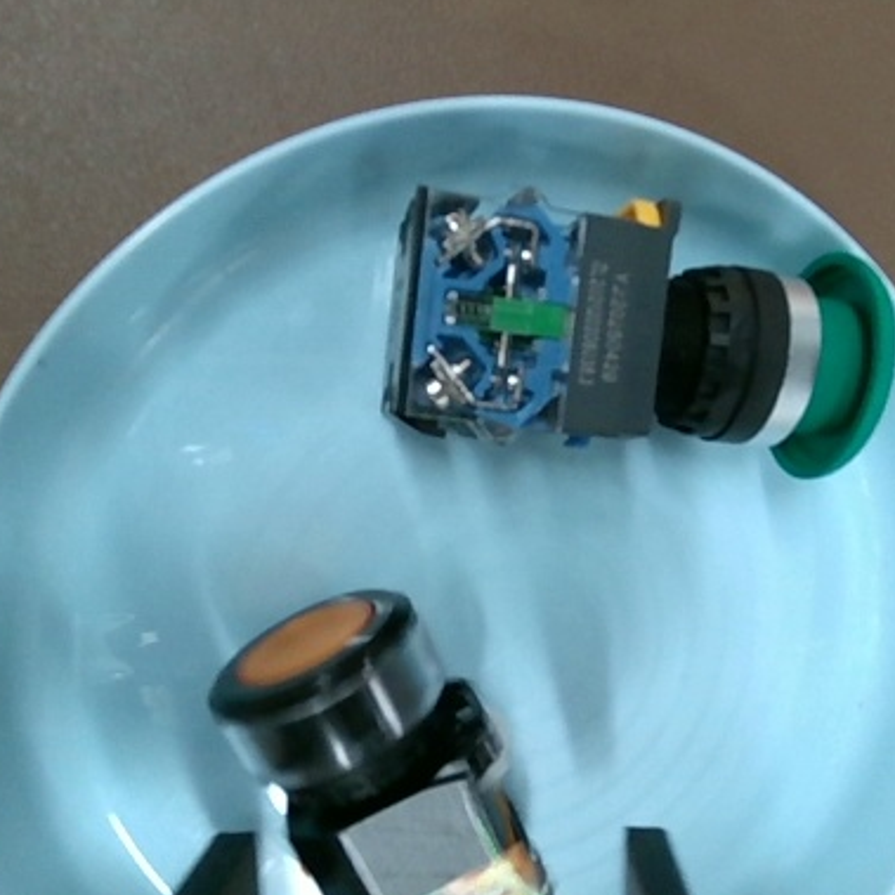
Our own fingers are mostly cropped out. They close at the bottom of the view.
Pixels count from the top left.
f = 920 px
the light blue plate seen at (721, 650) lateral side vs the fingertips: Right.
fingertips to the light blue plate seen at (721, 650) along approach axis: 24 millimetres.
